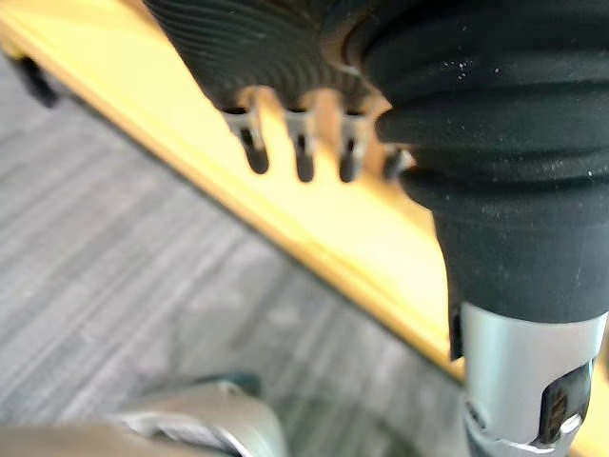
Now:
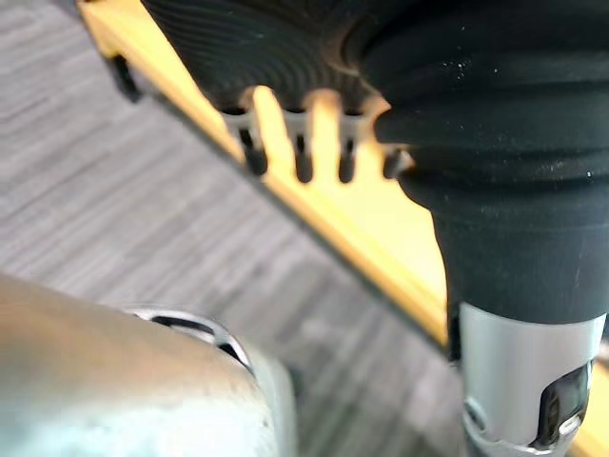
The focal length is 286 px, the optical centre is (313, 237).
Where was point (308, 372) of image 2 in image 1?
[266, 375]
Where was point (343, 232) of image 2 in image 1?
[287, 231]
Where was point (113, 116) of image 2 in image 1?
[24, 123]
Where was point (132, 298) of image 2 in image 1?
[62, 322]
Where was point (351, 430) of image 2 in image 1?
[314, 426]
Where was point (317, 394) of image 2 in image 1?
[277, 395]
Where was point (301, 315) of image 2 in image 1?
[255, 319]
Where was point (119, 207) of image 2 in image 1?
[38, 224]
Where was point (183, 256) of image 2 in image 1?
[119, 271]
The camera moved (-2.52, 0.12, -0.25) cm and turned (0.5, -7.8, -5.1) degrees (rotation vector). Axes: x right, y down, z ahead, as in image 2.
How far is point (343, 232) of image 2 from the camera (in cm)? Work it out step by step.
Same point in image 1: (287, 231)
Lens distortion: small
Corrected for the turn = (287, 231) rotated by (-0.5, 7.8, 5.1) degrees = (326, 233)
Parallax in x = 326 - 343 = -17 px
Pixels from centre = 326 - 313 = 13 px
Depth = (focal length * move right - pixels from centre * move ahead) / parallax = (286 * (-2.52) - 13 * (-0.25)) / (-17) = (-720.72 - (-3.25)) / (-17) = -717.47 / (-17) = 42.2 cm
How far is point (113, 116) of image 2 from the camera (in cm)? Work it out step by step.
Same point in image 1: (24, 123)
Lens distortion: small
Corrected for the turn = (24, 123) rotated by (-0.5, 7.8, 5.1) degrees = (104, 118)
Parallax in x = 104 - 113 = -9 px, too small to triangulate
Estimated depth: about 64.7 cm
